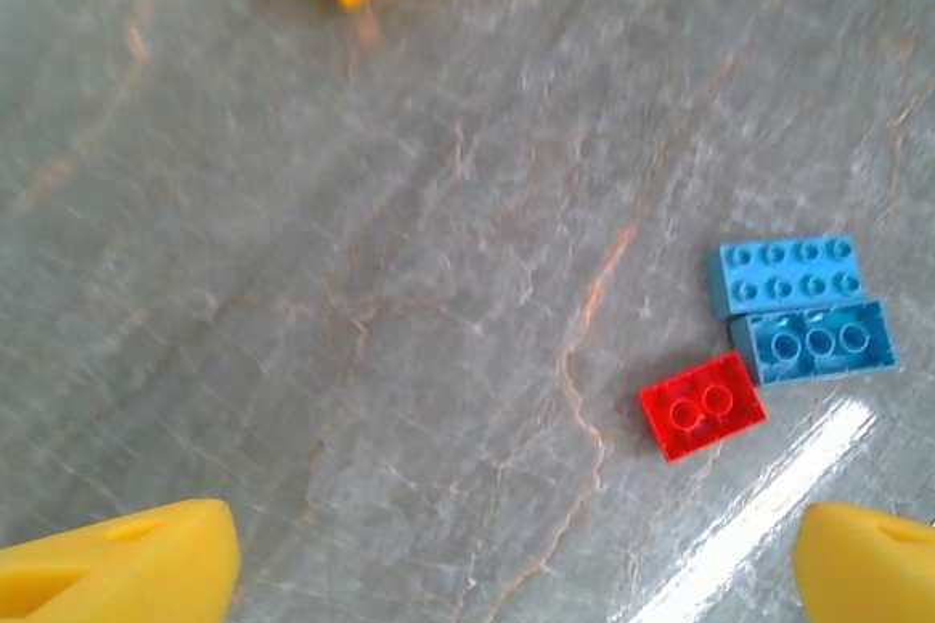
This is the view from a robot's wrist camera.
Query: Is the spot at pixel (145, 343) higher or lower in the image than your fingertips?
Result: higher
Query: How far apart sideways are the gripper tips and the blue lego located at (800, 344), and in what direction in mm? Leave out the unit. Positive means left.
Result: -128
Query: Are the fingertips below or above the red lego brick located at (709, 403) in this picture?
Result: below
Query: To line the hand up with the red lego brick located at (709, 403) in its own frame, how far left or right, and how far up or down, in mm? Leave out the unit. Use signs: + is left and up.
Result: [-84, -88]
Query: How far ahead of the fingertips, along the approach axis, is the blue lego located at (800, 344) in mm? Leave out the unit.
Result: 177
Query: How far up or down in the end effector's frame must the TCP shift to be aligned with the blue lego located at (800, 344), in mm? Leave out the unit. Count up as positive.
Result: -70
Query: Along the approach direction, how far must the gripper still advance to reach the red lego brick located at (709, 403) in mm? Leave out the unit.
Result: 156
